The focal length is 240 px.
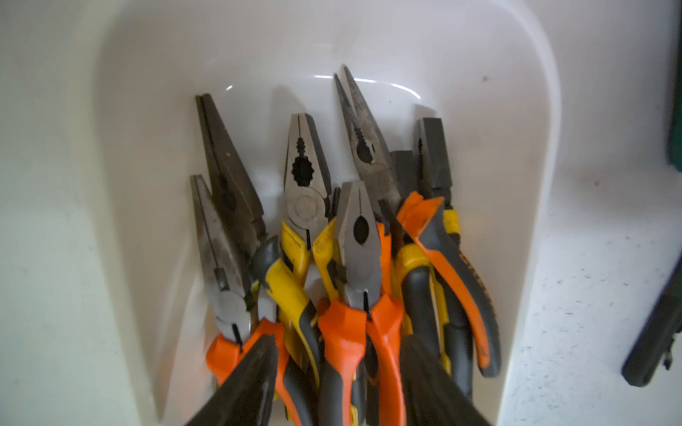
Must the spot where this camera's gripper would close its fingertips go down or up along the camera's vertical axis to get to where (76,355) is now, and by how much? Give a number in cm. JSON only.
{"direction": "down", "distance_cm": 2.8}

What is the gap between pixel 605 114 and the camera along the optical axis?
207mm

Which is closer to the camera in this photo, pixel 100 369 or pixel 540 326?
pixel 100 369

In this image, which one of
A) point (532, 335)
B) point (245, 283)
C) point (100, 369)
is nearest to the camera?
point (245, 283)

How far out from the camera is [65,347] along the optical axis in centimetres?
13.6

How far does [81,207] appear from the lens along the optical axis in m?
0.124

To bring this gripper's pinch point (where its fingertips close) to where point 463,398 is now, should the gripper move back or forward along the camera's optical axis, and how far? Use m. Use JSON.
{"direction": "back", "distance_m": 0.032}

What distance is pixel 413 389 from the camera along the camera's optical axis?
81 mm

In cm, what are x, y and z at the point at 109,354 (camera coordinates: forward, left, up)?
(14.2, 13.8, -8.0)

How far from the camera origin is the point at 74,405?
143 mm

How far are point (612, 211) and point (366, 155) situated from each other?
27.1cm

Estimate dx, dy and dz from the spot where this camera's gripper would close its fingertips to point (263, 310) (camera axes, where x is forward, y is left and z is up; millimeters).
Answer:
(33, 41, 0)

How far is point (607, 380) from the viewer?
0.298 m

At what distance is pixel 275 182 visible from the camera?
0.144 metres

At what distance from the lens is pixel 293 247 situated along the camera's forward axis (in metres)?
0.134

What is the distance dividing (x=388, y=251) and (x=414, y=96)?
0.094 m

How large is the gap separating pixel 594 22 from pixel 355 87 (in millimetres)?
207

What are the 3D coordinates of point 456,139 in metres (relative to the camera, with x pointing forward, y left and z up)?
(0.148, -0.073, 0.042)

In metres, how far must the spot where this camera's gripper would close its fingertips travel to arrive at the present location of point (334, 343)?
0.019

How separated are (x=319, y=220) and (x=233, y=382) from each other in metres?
0.081

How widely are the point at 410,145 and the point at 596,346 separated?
0.334 m

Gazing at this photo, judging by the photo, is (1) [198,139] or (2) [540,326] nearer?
(1) [198,139]

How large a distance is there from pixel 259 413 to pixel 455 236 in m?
0.126

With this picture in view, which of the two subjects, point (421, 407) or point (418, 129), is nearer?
point (421, 407)

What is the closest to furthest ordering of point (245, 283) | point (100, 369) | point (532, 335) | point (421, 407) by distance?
1. point (421, 407)
2. point (245, 283)
3. point (100, 369)
4. point (532, 335)

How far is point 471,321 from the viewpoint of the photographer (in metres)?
0.130

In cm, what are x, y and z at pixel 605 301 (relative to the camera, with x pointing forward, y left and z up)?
(26.1, -29.3, -9.3)
